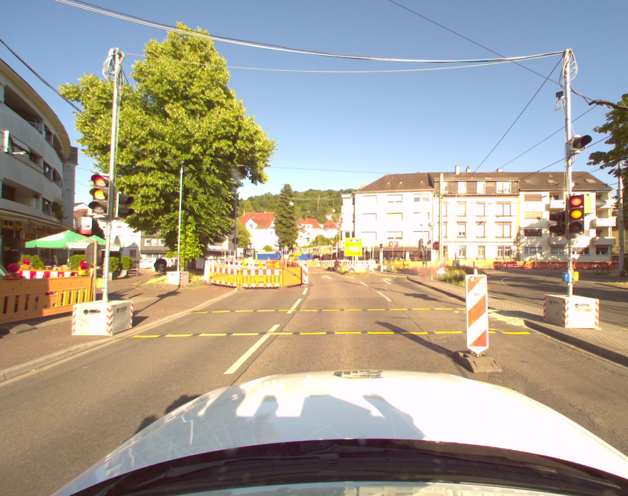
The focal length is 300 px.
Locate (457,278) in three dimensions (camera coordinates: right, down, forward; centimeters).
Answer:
(839, 175, 1650)

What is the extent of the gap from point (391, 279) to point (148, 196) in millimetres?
15177

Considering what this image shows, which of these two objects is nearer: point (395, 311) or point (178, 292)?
point (395, 311)

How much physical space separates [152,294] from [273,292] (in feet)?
15.9

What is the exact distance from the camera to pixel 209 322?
767cm

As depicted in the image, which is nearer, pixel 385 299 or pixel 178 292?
pixel 385 299

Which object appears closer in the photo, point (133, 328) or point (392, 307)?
point (133, 328)

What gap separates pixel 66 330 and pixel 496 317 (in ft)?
32.3

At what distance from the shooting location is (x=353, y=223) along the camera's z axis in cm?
5039

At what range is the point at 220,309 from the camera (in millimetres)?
9852

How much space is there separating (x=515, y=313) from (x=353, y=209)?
4421 centimetres

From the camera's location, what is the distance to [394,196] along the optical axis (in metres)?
47.9

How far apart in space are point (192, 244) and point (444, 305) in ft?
47.2

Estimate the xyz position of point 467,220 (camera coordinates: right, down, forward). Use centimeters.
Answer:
(2415, -423, 4435)

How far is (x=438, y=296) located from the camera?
11.2 meters

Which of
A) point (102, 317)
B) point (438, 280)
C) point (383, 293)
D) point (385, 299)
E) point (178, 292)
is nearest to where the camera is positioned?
point (102, 317)

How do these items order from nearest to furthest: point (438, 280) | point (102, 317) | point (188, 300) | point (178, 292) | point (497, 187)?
1. point (102, 317)
2. point (188, 300)
3. point (178, 292)
4. point (438, 280)
5. point (497, 187)

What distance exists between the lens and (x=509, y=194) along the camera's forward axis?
43.3m

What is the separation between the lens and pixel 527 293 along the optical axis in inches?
506

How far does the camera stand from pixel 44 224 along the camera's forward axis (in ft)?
72.2

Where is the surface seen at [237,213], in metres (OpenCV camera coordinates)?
(-6.88, -3.09, 29.23)

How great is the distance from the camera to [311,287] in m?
16.1

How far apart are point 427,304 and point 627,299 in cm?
891
